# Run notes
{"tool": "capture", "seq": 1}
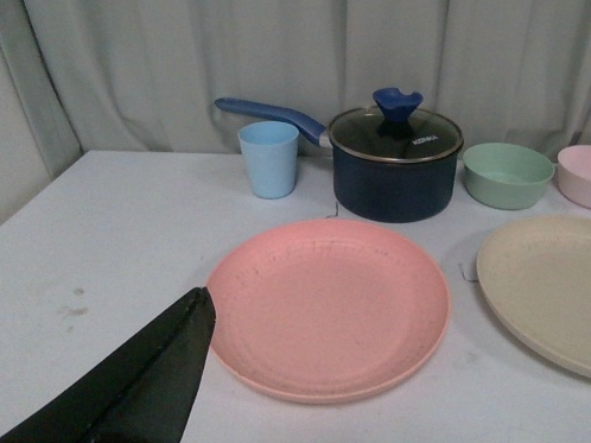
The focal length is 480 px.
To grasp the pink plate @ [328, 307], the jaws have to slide left.
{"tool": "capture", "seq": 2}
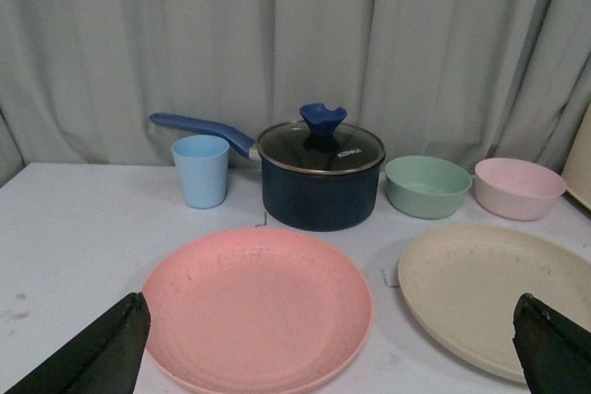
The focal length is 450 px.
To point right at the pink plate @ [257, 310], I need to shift 0.033 m to the left and 0.257 m down.
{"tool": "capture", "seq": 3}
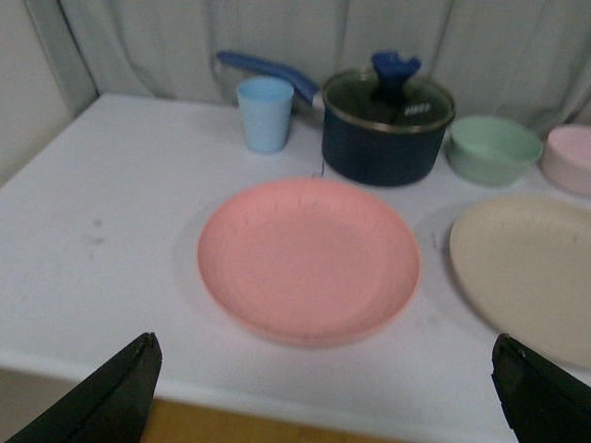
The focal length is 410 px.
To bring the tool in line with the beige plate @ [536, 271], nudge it right.
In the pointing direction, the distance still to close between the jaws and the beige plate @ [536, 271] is 0.285 m.
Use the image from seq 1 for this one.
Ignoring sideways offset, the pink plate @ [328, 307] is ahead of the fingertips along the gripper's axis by 0.263 m.
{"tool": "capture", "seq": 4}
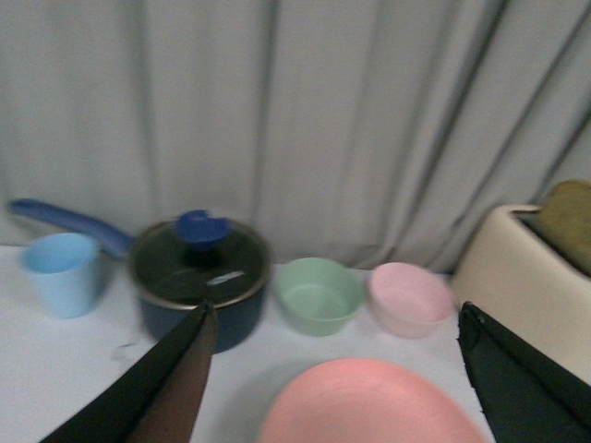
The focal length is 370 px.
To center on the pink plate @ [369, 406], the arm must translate right.
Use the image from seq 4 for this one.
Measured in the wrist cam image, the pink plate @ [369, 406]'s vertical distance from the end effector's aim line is 0.300 m down.
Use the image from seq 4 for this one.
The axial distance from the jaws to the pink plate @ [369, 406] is 0.171 m.
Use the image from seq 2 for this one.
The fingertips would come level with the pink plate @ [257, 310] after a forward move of 0.267 m.
